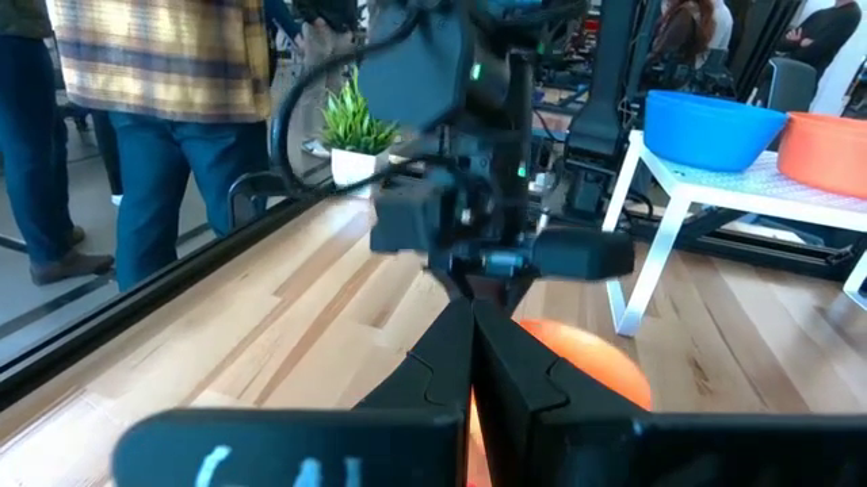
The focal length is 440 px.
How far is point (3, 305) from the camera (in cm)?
165.2
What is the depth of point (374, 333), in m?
0.382
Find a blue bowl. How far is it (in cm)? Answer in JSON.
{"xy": [709, 134], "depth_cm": 38.7}
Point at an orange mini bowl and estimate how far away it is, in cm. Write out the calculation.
Position in the image: (822, 144)
Opposite edges: (820, 188), (830, 117)
Size in pixels = √((830 − 820)² + (188 − 117)²) = 72 px
Real size ≈ 6.0 cm
Distance from the camera = focal length × real size / size in pixels = 440 × 6.0 / 72 = 36.7 cm
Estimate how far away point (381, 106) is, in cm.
23.1
